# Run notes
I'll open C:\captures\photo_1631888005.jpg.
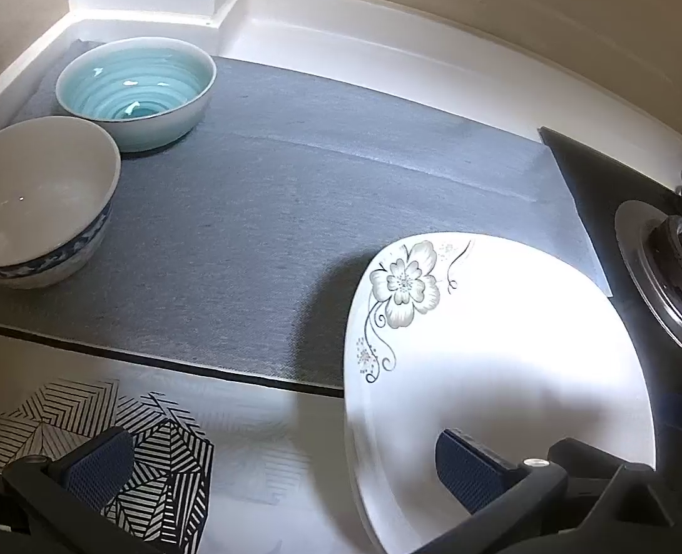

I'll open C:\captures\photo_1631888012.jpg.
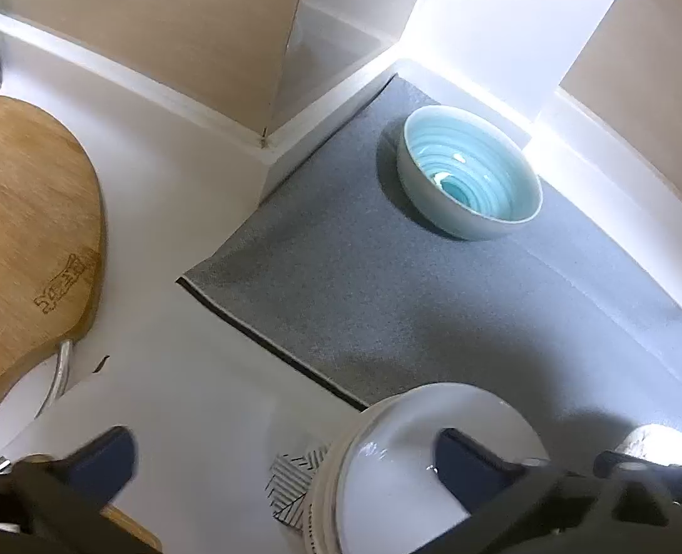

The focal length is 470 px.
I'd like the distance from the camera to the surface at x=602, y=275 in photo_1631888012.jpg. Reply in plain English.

About 379 mm.

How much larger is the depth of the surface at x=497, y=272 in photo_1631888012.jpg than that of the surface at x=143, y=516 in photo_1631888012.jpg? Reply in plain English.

The surface at x=497, y=272 in photo_1631888012.jpg is farther by 150 mm.

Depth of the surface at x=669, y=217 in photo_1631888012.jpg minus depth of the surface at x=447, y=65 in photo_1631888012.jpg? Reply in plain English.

Close to 79 mm.

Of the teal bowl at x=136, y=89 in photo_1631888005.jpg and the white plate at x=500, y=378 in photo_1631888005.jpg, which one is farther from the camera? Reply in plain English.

The teal bowl, it's more distant.

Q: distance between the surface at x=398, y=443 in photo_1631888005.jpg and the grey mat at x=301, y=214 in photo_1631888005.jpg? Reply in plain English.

Around 161 mm.

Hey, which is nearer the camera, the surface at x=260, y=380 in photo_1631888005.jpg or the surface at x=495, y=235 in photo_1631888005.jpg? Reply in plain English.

The nearer one is the surface at x=260, y=380 in photo_1631888005.jpg.

